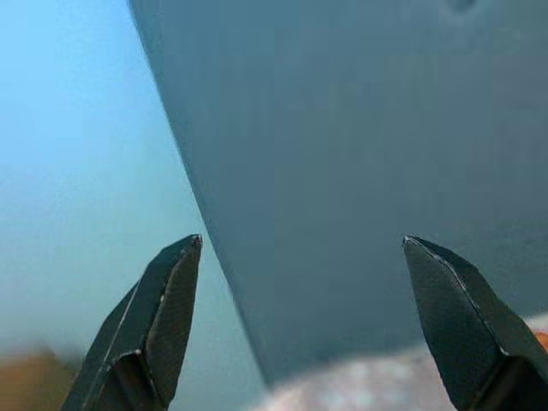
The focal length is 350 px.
Q1. From the camera, how far is the spot at pixel (158, 165)? Give it in millimetres. Format: JSON
A1. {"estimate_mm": 397}

Q2. From the camera, how far is the spot at pixel (187, 171)? Give it in millimetres. Format: JSON
A2. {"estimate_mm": 318}

Q3. From the camera, how far is the spot at pixel (477, 196)? Give it in millimetres. Format: JSON
A3. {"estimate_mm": 322}

Q4. From the camera, how far is the spot at pixel (369, 60)? Give it in millimetres. Format: JSON
A4. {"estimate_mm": 275}

